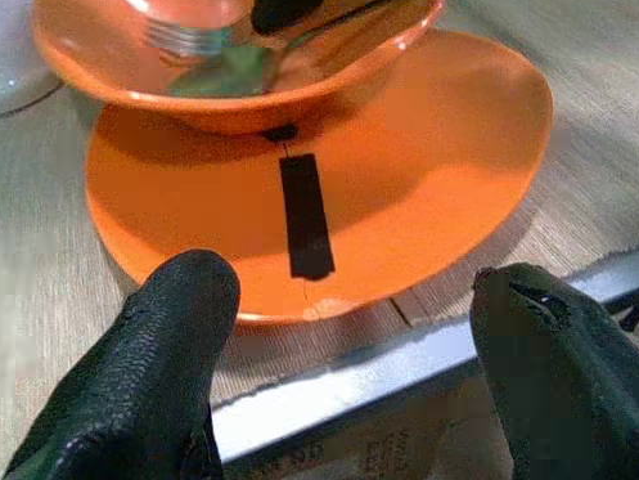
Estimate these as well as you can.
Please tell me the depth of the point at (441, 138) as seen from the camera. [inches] Roughly 9.6 inches from the viewpoint.
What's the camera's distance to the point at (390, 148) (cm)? I'd estimate 24.3 centimetres.
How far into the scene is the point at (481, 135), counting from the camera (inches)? Looks like 9.5 inches.
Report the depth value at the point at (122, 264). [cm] Estimated at 19.3 centimetres.
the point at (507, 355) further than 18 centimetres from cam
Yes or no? No.
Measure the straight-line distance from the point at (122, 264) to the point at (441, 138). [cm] 15.0 centimetres or so.
